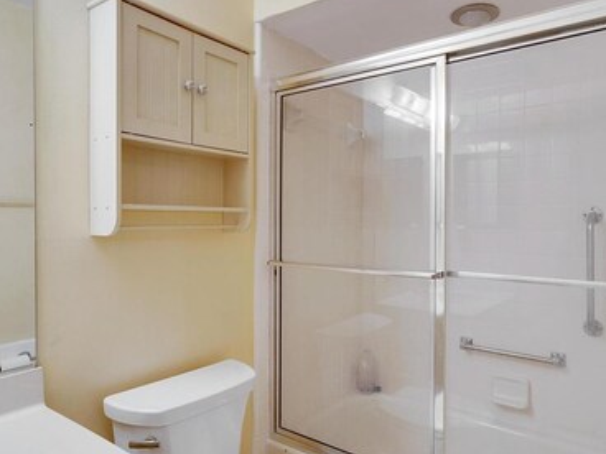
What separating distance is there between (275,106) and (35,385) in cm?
133

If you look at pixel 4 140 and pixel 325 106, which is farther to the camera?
pixel 325 106

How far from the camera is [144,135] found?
1.43 m

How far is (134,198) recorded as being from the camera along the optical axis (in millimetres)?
1574

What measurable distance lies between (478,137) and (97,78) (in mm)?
1518

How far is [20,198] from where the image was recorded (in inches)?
50.9

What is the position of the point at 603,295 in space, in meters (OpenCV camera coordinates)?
(1.25, 0.28, 1.70)

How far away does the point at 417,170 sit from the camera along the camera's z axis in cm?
197

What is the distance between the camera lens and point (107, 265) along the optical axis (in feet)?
4.88

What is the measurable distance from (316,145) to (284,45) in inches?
18.9

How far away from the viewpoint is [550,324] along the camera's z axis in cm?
184

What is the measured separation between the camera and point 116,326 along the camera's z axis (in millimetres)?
1508

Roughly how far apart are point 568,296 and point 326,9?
1570 millimetres

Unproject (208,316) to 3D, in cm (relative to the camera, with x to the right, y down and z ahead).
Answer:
(-35, 35, 179)

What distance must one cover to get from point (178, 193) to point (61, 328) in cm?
58

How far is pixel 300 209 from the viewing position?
202cm

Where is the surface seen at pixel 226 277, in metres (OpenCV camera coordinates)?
(-0.30, 0.20, 1.85)

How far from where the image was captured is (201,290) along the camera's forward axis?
1760mm

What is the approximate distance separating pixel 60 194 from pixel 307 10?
1.14m

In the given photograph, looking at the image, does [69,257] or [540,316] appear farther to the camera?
[540,316]

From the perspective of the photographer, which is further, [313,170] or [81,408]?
[313,170]
